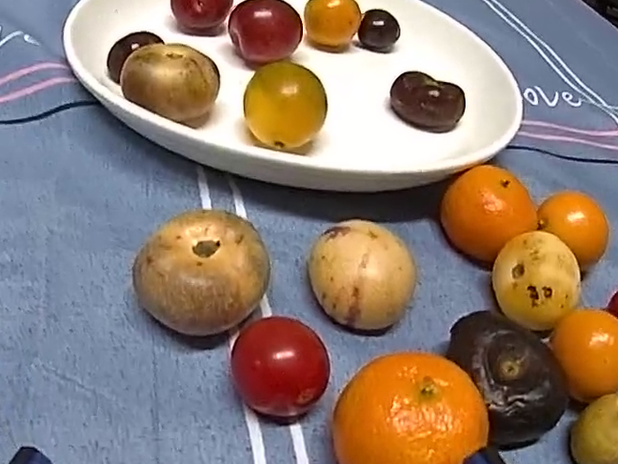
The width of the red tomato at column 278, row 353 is 0.029 meters.
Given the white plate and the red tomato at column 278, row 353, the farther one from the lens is the white plate.
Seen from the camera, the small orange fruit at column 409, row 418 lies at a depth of 0.147 meters.
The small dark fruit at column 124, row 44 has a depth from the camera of 0.270 meters.
